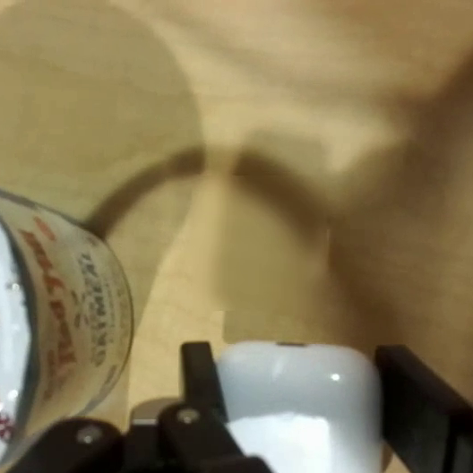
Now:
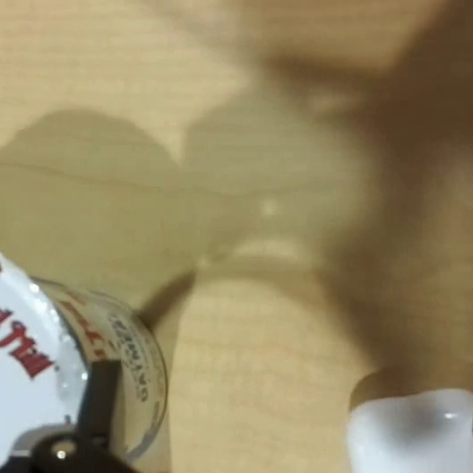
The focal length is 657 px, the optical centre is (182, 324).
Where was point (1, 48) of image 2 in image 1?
out of view
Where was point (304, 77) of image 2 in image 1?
out of view
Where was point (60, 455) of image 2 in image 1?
on the gripper
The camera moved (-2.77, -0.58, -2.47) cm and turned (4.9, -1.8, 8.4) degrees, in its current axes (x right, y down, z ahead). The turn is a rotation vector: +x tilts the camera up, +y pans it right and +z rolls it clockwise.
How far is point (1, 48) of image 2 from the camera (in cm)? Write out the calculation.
In image 1: out of view, so can't triangulate
Estimated depth ~ 25.9 cm
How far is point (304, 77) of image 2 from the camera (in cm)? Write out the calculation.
In image 1: out of view, so can't triangulate
Estimated depth ~ 22.0 cm
